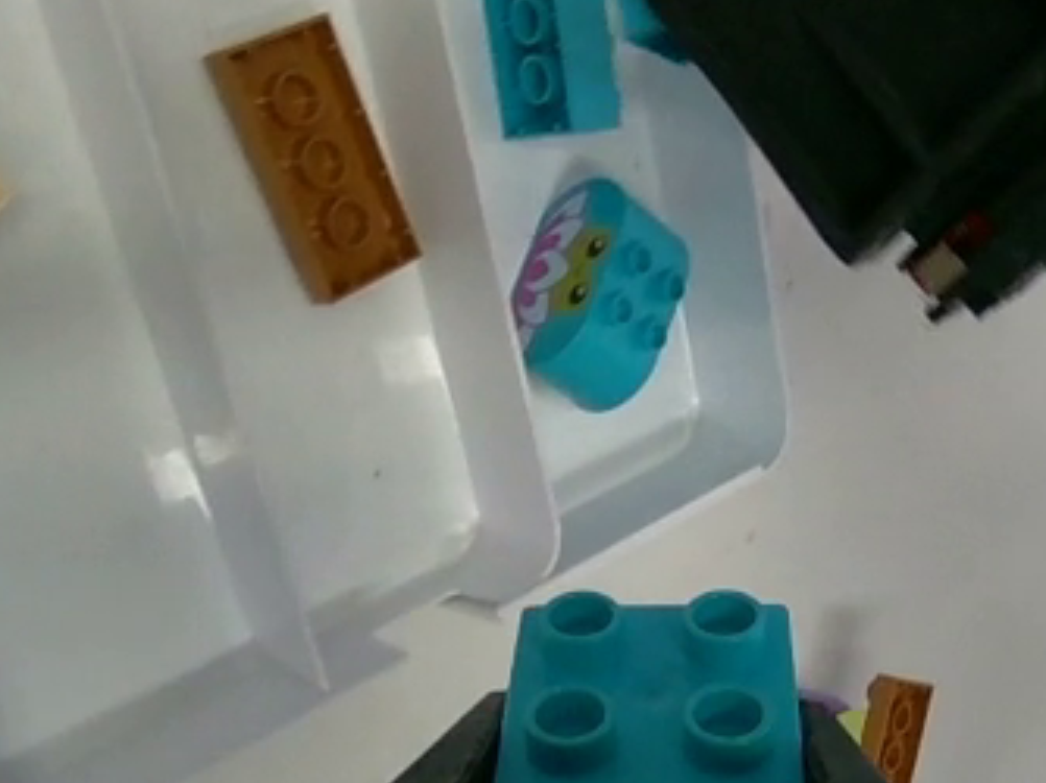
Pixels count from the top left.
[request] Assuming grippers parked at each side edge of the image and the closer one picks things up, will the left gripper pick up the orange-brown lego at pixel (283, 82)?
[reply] yes
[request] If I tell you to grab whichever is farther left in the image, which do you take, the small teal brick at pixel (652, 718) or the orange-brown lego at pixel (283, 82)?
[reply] the orange-brown lego
